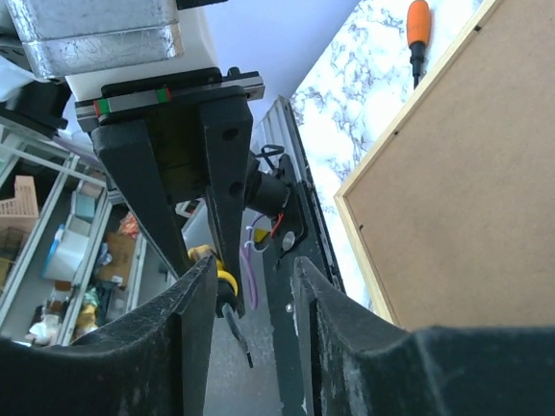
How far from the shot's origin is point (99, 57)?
100 mm

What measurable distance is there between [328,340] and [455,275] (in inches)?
10.76

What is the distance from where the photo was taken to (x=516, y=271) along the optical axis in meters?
0.26

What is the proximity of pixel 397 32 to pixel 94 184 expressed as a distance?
2.68 metres

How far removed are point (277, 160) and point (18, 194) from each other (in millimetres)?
2302

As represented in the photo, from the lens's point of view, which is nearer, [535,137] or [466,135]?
[535,137]

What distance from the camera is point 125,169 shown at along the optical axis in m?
0.15

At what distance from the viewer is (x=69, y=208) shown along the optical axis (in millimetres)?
2623

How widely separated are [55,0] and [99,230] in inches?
106.87

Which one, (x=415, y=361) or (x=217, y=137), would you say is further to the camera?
(x=217, y=137)

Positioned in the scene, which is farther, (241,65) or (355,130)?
(241,65)

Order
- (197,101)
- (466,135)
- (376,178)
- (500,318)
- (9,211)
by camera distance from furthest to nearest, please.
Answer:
(9,211) → (376,178) → (466,135) → (500,318) → (197,101)

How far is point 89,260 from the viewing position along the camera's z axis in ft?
7.71

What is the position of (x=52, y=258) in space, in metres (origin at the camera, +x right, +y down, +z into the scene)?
(-1.393, 0.315, 2.280)

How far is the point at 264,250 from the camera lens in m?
0.63

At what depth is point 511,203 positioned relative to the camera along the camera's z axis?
0.28 m

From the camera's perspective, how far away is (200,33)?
0.15 meters

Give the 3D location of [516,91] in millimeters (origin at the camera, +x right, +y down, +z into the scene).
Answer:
(191, -93, 303)

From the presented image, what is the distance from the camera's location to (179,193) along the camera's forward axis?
0.608ft

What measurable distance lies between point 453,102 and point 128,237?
2.68 meters

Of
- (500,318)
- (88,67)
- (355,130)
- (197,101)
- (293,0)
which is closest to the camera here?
(88,67)

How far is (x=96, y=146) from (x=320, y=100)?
0.55m

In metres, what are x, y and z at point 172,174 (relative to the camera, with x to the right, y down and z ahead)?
(-0.049, -0.016, 0.177)
